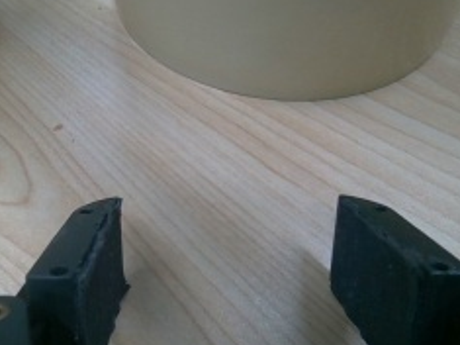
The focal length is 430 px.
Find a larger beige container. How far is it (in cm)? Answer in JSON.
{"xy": [275, 30], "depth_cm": 11.9}
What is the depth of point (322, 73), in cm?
13.0
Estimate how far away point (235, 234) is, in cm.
11.5
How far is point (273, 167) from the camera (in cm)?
12.6
